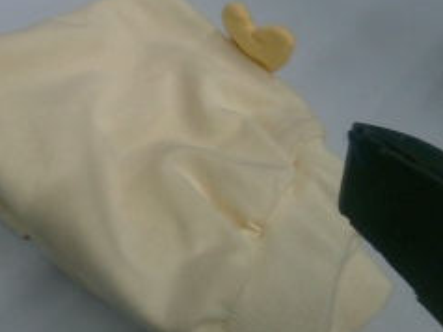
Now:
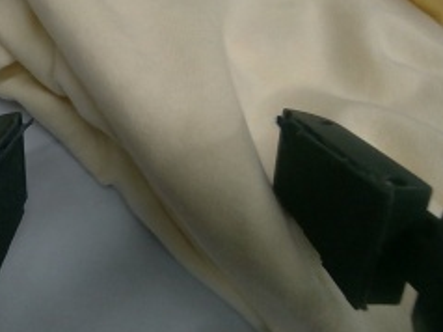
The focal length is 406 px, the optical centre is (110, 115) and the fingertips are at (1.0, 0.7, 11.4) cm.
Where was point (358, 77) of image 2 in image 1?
[199, 126]
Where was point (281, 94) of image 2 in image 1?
[140, 149]
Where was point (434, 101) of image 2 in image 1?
[246, 135]
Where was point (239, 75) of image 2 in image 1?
[104, 141]
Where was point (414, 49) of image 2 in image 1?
[242, 96]
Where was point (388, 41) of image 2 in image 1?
[221, 94]
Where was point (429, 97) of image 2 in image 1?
[243, 133]
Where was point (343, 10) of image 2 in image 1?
[189, 76]
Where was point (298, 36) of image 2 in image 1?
[157, 101]
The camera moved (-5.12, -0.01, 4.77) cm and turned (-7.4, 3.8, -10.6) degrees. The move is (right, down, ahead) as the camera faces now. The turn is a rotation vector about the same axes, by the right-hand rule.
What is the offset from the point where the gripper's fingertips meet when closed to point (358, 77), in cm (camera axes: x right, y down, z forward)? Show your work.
Same point in image 1: (199, 126)
Lens distortion: small
Corrected for the turn = (199, 126) rotated by (7.4, -3.8, 10.6) degrees = (173, 87)
Shift in x = 173 − 358 = -185 px
Pixels from centre = 173 − 110 = 63 px
Depth = (focal length × move right − pixels from centre × move ahead) ÷ shift = (406 × (-5.12) − 63 × 4.77) ÷ (-185) = (-2078.72 − 300.51) ÷ (-185) = -2379.23 ÷ (-185) = 12.9 cm
Right of the camera = (x − centre x) × depth ÷ focal length = (358 − 110) × 12.9 ÷ 406 = 7.9 cm
Down from the camera = (y − centre y) × depth ÷ focal length = (77 − 115) × 12.9 ÷ 406 = -1.2 cm
Offset = (right, down, depth) − fingertips = (7.9, -1.2, 12.9) − (1.0, 0.7, 11.4) = (6.9, -1.9, 1.5) cm
Is that point where the fingertips would close? no
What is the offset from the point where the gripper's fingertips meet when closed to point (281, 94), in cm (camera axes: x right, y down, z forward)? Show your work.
Same point in image 1: (140, 149)
Lens distortion: small
Corrected for the turn = (140, 149) rotated by (7.4, -3.8, 10.6) degrees = (111, 99)
Shift in x = 111 − 281 = -170 px
Pixels from centre = 111 − 110 = 1 px
Depth = (focal length × move right − pixels from centre × move ahead) ÷ shift = (406 × (-5.12) − 1 × 4.77) ÷ (-170) = (-2078.72 − 4.77) ÷ (-170) = -2083.49 ÷ (-170) = 12.3 cm
Right of the camera = (x − centre x) × depth ÷ focal length = (281 − 110) × 12.3 ÷ 406 = 5.2 cm
Down from the camera = (y − centre y) × depth ÷ focal length = (94 − 115) × 12.3 ÷ 406 = -0.6 cm
Offset = (right, down, depth) − fingertips = (5.2, -0.6, 12.3) − (1.0, 0.7, 11.4) = (4.2, -1.3, 0.9) cm
Is that point where the fingertips would close? maybe
